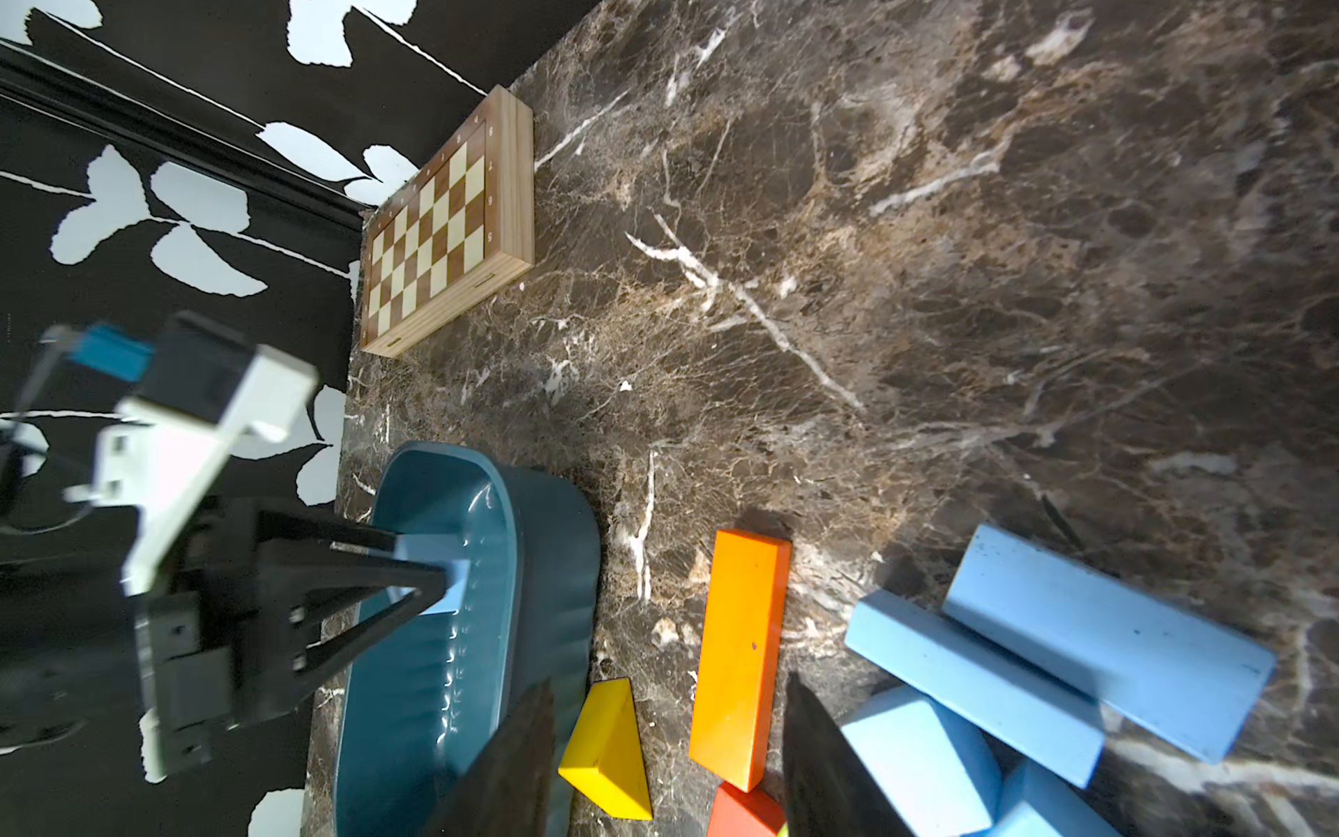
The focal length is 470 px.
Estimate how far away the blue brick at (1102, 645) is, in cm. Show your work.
Actual size ≈ 2.9 cm
Opposite edges: (1080, 690), (1131, 588)
Apparent size = √((1131 - 1080)² + (690 - 588)²) = 114 px
Distance from the camera = focal length × actual size / apparent size = 470 × 2.9 / 114 = 12.0 cm
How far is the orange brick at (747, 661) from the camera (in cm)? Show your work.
Actual size ≈ 3.1 cm
Opposite edges: (701, 656), (776, 665)
Apparent size = √((776 - 701)² + (665 - 656)²) = 76 px
Distance from the camera = focal length × actual size / apparent size = 470 × 3.1 / 76 = 19.2 cm
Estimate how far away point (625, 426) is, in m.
0.26
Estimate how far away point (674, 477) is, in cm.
23.5
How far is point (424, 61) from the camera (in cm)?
40.5
